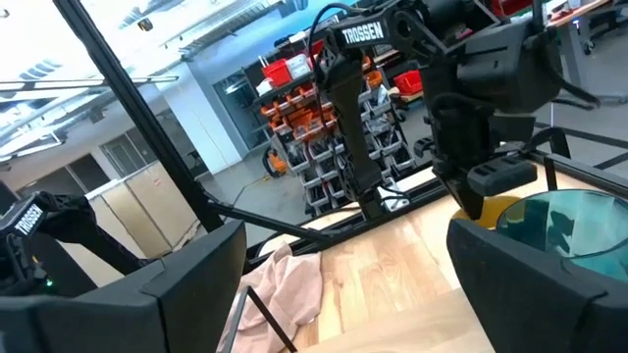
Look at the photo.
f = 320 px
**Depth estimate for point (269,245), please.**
92.5 cm

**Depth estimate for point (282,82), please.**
236.7 cm

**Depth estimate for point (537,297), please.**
6.8 cm

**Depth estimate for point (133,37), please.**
426.2 cm

